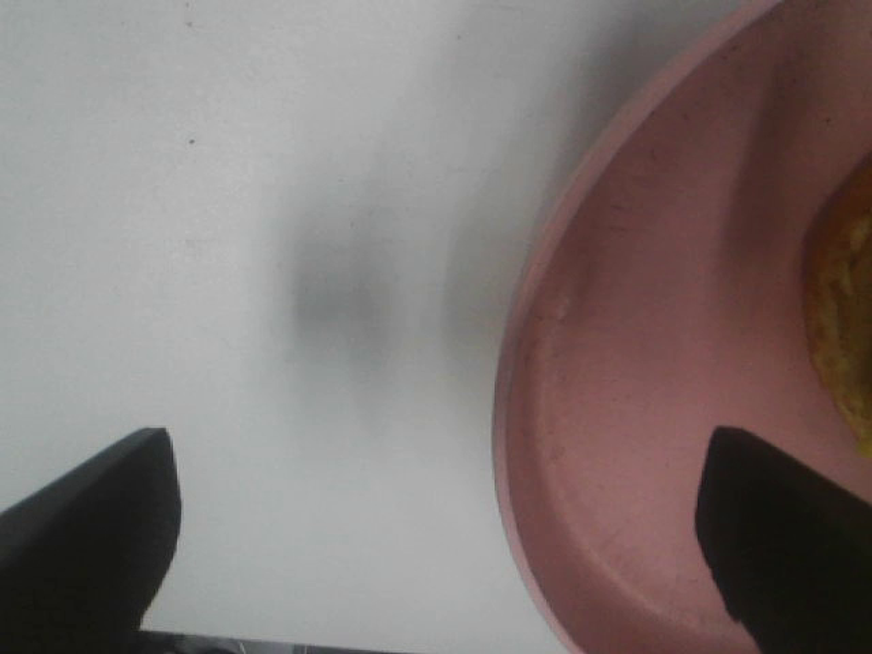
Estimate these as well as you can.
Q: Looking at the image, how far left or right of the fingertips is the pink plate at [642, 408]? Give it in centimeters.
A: Roughly 5.5 centimeters to the right for the pink plate at [642, 408].
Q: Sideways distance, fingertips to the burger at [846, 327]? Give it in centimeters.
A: Roughly 9.6 centimeters to the right for the burger at [846, 327].
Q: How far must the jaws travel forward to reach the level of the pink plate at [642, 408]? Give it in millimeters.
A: Still 54 millimeters.
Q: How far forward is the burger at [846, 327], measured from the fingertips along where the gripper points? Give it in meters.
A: Still 0.044 meters.
